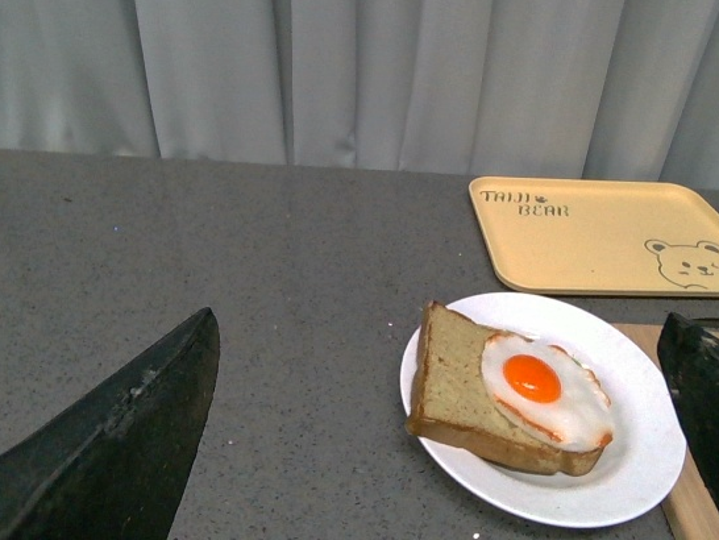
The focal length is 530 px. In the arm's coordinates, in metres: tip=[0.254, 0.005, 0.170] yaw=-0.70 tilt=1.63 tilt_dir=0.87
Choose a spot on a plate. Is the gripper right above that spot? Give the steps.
Plate: pixel (634, 474)
Where the gripper would land: below the image
Gap right in the image ≈ 0.160 m
Gap up in the image ≈ 0.152 m
Image right, in the arm's axes = (cos(yaw), sin(yaw)) = (cos(-0.70), sin(-0.70)) = (0.765, -0.644)
Image up, in the arm's axes = (-sin(yaw), cos(yaw)) = (0.644, 0.765)
Move = gap right × image right + gap up × image up = 0.160 × (0.765, -0.644) + 0.152 × (0.644, 0.765) = (0.220, 0.013) m
Goal = tip + move = (0.254, 0.005) + (0.220, 0.013) = (0.474, 0.018) m
Distance to move = √(0.220² + 0.013²) = 0.220 m
Lined up (within 0.02 m)? 0.220 ≥ 0.02, so no
